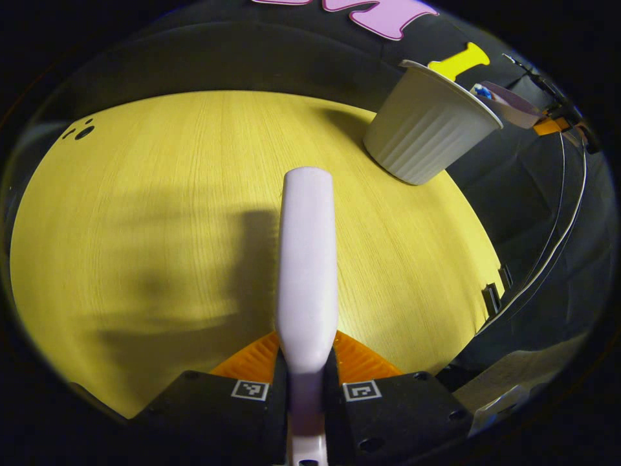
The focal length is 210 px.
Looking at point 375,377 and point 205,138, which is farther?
point 205,138

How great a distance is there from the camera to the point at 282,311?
111 millimetres

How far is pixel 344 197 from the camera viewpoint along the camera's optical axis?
293mm

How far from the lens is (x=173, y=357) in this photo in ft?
0.416

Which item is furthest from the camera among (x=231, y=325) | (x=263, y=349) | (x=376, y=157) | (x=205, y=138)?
(x=376, y=157)

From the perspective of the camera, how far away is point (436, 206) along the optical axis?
0.387 metres

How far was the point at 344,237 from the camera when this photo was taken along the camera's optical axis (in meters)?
0.260

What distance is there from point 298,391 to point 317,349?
38 millimetres

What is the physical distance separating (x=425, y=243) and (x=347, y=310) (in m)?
0.200

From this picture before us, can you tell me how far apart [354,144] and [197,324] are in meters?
0.421

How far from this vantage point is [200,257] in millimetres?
185

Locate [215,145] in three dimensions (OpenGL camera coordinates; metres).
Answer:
(-0.138, 0.146, -0.255)

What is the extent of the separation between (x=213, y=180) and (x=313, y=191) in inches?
6.00

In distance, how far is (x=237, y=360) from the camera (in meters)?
0.093

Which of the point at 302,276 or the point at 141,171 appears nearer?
the point at 302,276

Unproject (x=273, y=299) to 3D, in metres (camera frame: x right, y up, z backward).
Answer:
(-0.036, -0.075, -0.192)

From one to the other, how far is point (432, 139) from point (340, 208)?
0.705 feet

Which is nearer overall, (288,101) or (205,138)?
(205,138)

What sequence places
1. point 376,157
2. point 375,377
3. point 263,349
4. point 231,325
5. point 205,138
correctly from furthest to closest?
point 376,157 > point 205,138 > point 231,325 > point 263,349 > point 375,377

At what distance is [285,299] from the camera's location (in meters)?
0.113

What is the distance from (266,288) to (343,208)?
0.532ft

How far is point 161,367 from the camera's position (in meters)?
0.116

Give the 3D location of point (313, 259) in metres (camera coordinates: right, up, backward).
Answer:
(0.002, -0.019, -0.125)
